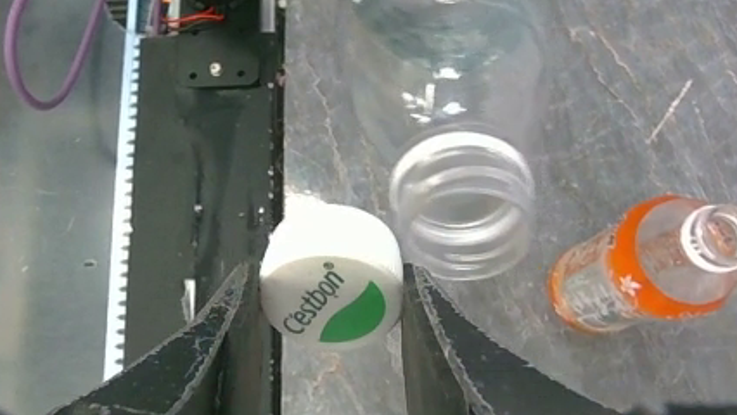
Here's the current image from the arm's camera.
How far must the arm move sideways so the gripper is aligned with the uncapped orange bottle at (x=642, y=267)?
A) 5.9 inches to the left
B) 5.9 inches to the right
B
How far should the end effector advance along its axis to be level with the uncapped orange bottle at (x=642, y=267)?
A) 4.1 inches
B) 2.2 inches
A
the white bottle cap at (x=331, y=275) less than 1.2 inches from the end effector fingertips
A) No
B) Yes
B
